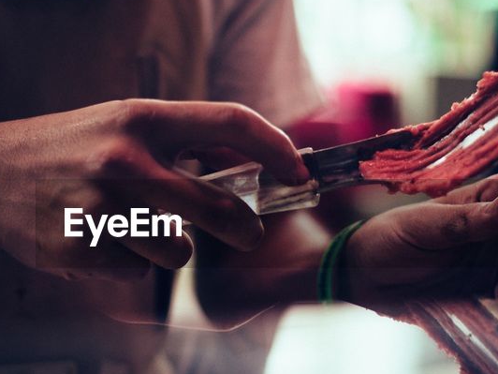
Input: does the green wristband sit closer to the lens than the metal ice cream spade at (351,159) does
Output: No
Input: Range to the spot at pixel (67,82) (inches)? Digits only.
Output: 31.2
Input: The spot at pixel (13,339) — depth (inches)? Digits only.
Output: 31.9
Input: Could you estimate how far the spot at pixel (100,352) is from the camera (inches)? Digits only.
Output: 33.4
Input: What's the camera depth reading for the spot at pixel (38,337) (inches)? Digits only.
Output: 32.2
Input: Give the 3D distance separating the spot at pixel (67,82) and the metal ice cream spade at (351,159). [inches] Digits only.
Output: 7.7
